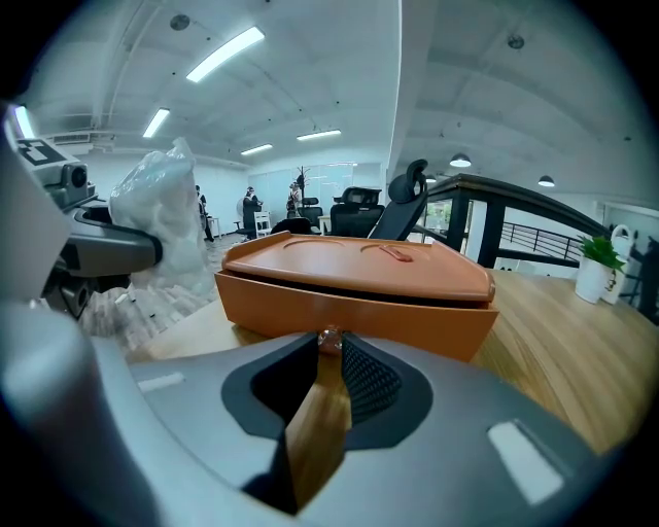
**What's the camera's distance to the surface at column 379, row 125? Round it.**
About 3.6 metres from the camera.

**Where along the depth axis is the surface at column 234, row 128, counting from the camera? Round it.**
Around 3.5 metres.

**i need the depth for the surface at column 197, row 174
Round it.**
The surface at column 197, row 174 sits about 3.9 metres away.

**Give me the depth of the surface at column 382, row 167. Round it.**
That's 4.3 metres.

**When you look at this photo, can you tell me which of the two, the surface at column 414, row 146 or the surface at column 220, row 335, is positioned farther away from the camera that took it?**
I'd go with the surface at column 414, row 146.

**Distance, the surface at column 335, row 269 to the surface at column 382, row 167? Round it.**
Roughly 5.3 metres.

